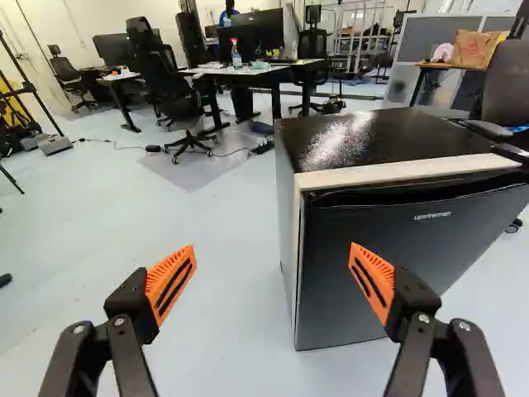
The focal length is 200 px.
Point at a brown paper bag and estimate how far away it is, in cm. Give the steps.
Location: (471, 50)
Endpoints: (478, 30), (478, 69)
Apparent size = 69 - 30 = 39 px
Physical size ≈ 35.0 cm
Depth = focal length × physical size / apparent size = 200 × 35.0 / 39 = 179.5 cm
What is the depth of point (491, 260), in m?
1.070
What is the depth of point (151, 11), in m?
4.473
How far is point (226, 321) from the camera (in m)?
0.913
